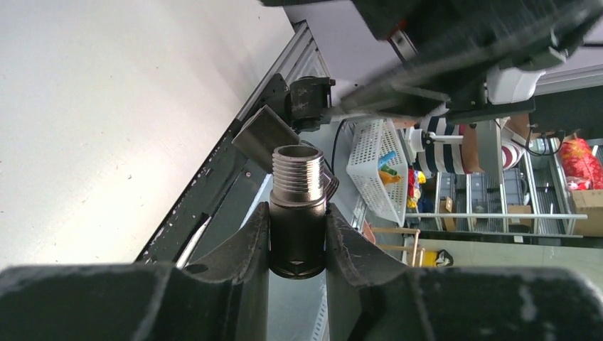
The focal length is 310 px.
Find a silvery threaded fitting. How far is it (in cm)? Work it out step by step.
Location: (298, 198)
Edges: (269, 212), (325, 212)
Size in the image = 325 - 269 = 56 px
Physical size ≈ 2.1 cm
Depth = focal length * physical size / size in the image = 310 * 2.1 / 56 = 11.6 cm
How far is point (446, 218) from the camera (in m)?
4.154
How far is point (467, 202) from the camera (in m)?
4.096
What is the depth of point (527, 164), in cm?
401.0
